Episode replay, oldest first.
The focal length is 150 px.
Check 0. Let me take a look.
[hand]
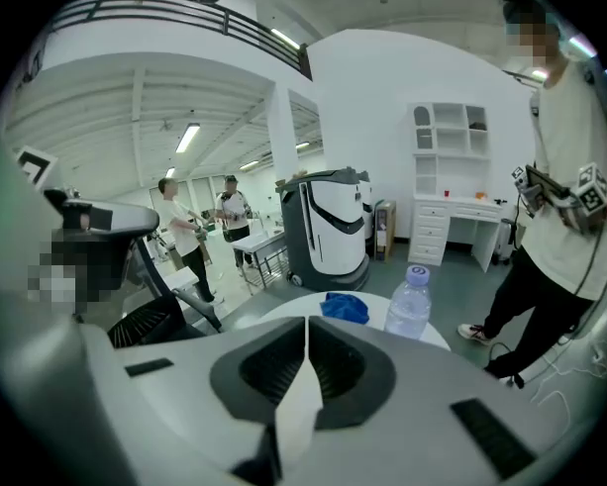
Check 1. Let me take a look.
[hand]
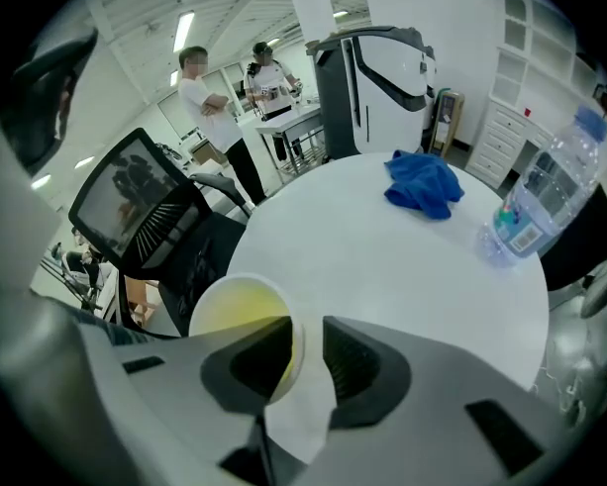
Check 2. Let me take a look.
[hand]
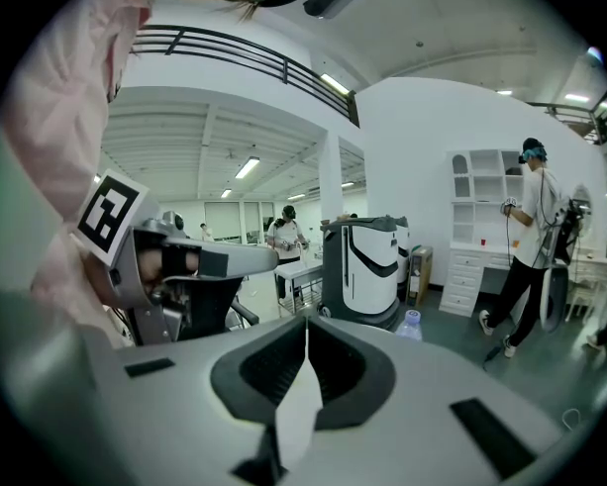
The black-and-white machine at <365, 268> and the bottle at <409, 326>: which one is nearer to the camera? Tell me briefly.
Closer: the bottle
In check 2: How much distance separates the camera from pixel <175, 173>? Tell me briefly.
It's about 8.9 ft away.
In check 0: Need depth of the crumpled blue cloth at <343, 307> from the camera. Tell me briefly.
Roughly 1.1 ft from the viewpoint.
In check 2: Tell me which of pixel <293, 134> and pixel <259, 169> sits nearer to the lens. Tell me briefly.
Pixel <293, 134> sits closer.
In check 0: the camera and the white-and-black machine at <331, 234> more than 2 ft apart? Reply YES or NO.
YES.
